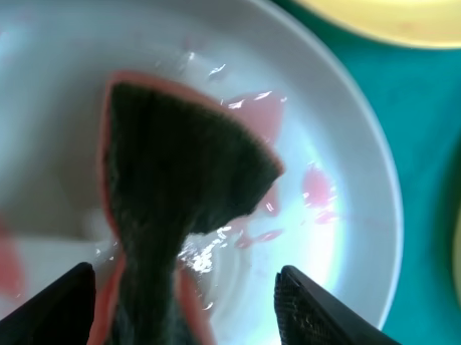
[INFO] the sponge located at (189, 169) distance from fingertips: 3.7 cm
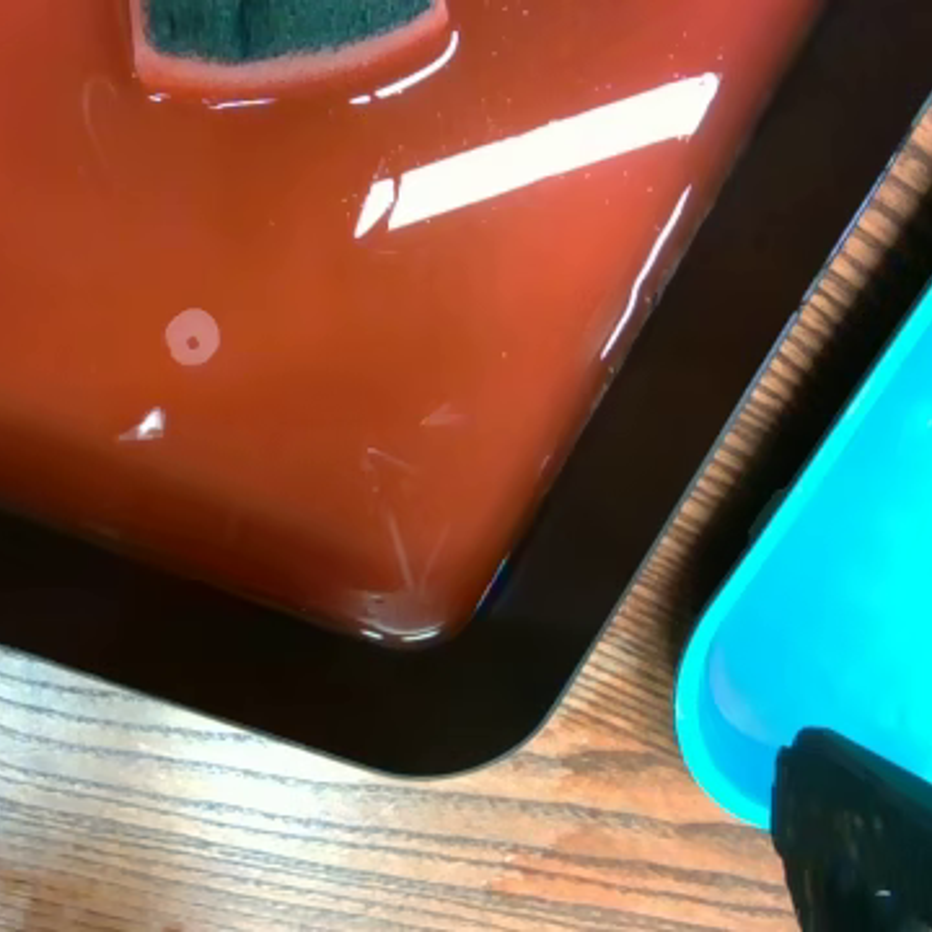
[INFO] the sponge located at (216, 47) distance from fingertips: 12.3 cm
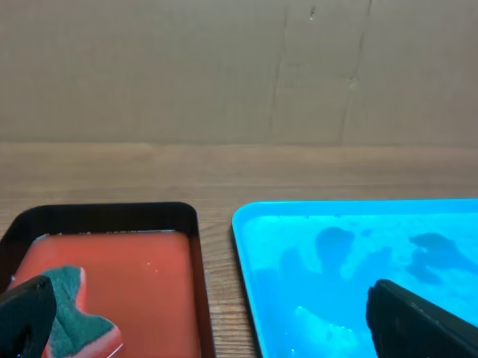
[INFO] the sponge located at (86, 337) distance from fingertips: 18.0 cm
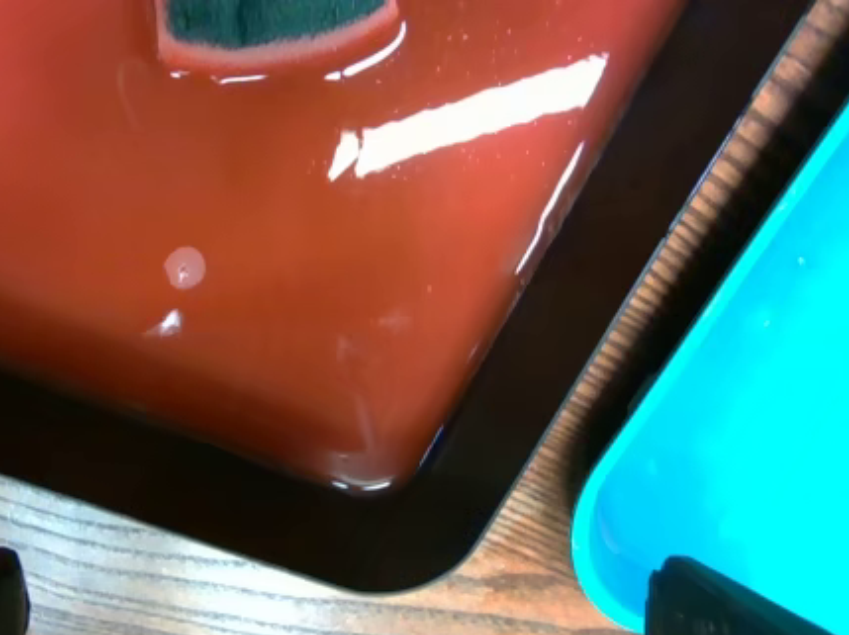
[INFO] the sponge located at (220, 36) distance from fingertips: 10.7 cm
